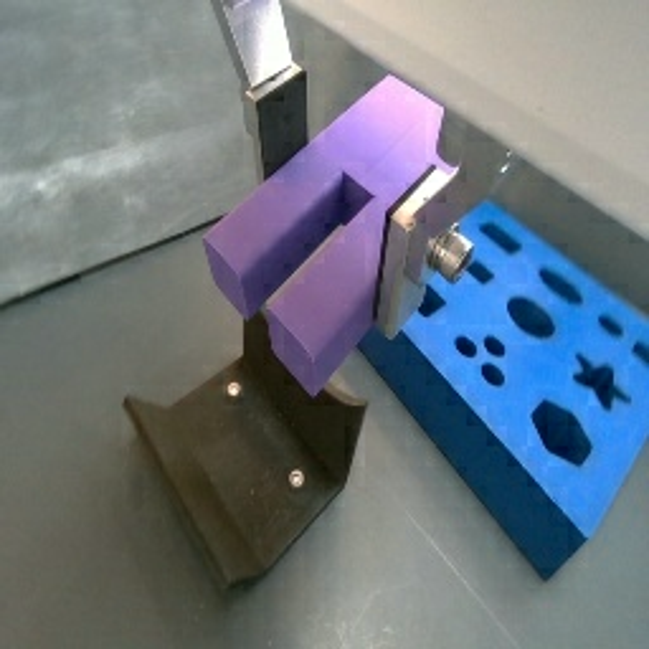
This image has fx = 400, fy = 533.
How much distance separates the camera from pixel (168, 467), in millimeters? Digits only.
240
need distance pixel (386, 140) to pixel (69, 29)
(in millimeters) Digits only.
388
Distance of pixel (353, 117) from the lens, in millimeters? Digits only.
160
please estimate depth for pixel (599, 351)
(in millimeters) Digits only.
344
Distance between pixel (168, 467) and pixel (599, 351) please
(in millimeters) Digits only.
358
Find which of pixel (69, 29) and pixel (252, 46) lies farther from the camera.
pixel (69, 29)
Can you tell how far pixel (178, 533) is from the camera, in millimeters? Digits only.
256
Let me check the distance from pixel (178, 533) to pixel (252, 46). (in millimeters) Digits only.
224
